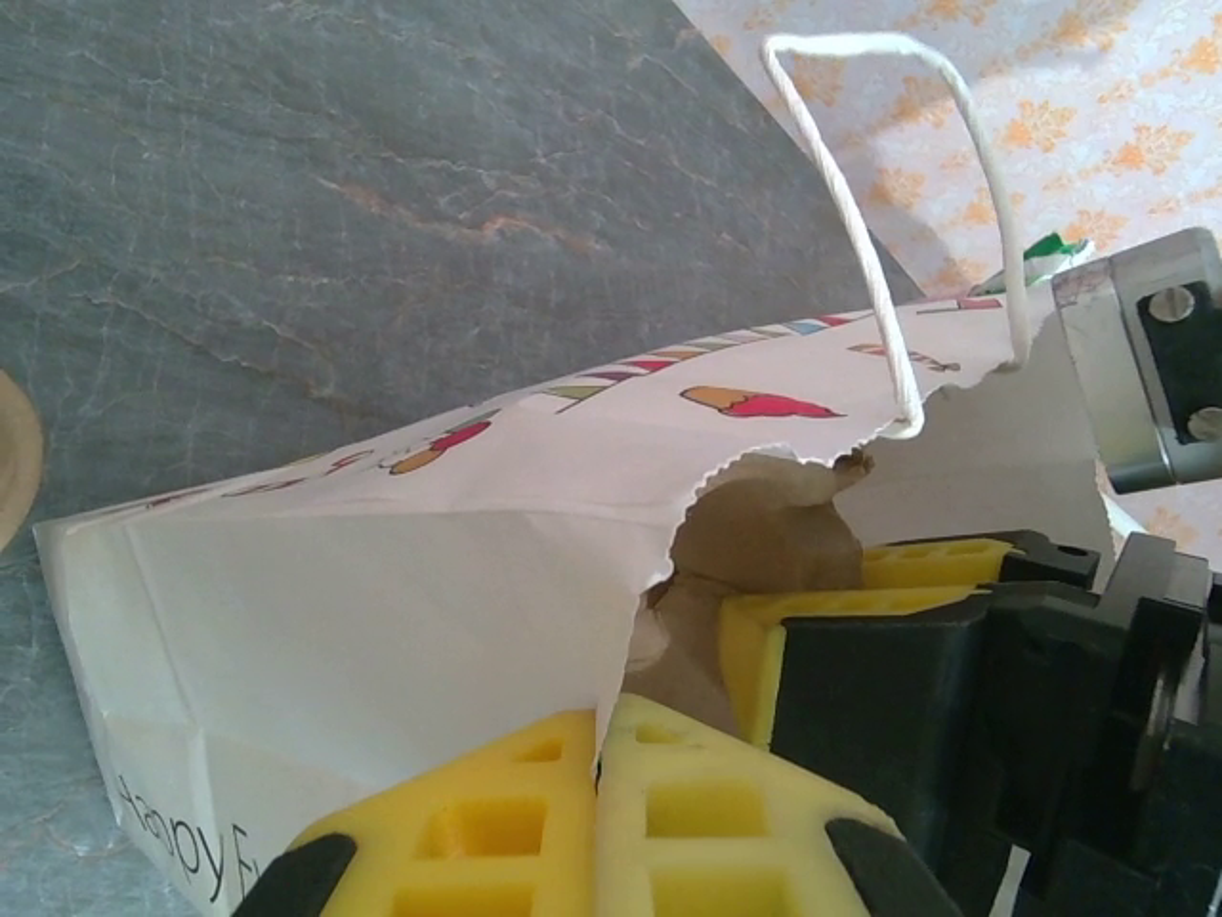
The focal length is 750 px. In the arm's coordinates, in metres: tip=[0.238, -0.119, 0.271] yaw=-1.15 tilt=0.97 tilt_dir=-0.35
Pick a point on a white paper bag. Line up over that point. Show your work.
White paper bag: pixel (363, 574)
Going straight down, the gripper lands at: (398, 699)
Gap right in the picture ~ -0.008 m
Gap up in the picture ~ 0.022 m
Picture right, in the arm's axes = (cos(yaw), sin(yaw)) = (cos(-1.15), sin(-1.15)) = (0.408, -0.913)
Picture up, in the arm's axes = (-sin(yaw), cos(yaw)) = (0.913, 0.408)
Move = gap right * picture right + gap up * picture up = -0.008 * (0.408, -0.913) + 0.022 * (0.913, 0.408) = (0.017, 0.016) m
Goal = tip + move = (0.238, -0.119) + (0.017, 0.016) = (0.255, -0.103) m
Length of the move = sqrt(0.017**2 + 0.016**2) = 0.023 m
Lined up to begin with (within 0.02 m)? 0.023 >= 0.02, so no
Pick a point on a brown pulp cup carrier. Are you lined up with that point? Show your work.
Brown pulp cup carrier: pixel (787, 539)
Going straight down, the gripper lands at: (398, 699)
Gap right in the picture ~ 0.082 m
Gap up in the picture ~ 0.030 m
Picture right, in the arm's axes = (cos(yaw), sin(yaw)) = (cos(-1.15), sin(-1.15)) = (0.408, -0.913)
Picture up, in the arm's axes = (-sin(yaw), cos(yaw)) = (0.913, 0.408)
Move = gap right * picture right + gap up * picture up = 0.082 * (0.408, -0.913) + 0.030 * (0.913, 0.408) = (0.061, -0.063) m
Goal = tip + move = (0.238, -0.119) + (0.061, -0.063) = (0.299, -0.182) m
Length of the move = sqrt(0.061**2 + (-0.063)**2) = 0.088 m
Lined up (within 0.02 m)? 0.088 >= 0.02, so no
